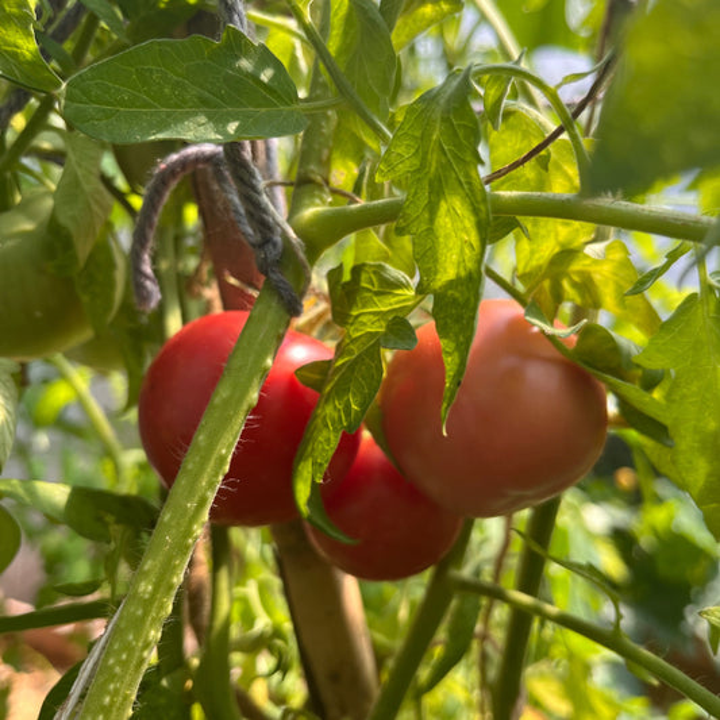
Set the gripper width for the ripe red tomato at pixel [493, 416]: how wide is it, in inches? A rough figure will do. 3in
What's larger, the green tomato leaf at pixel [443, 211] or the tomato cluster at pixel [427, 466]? The tomato cluster
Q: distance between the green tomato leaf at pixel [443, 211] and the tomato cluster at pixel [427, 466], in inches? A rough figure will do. 5in
